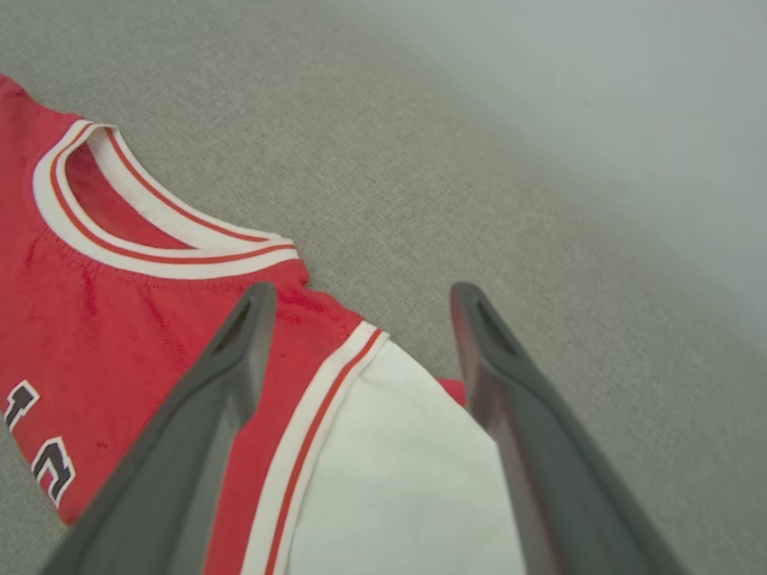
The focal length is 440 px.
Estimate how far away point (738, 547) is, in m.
0.256
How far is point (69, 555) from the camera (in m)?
0.052
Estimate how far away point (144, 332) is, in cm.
22.0
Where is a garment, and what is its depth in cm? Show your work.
Pixel: (92, 277)
Edges: (21, 449), (236, 226)
Size in the image = sqrt((236 - 21)^2 + (449 - 226)^2) = 310 px
Actual size: about 15.4 cm
Distance from the camera = focal length * actual size / size in the image = 440 * 15.4 / 310 = 21.9 cm
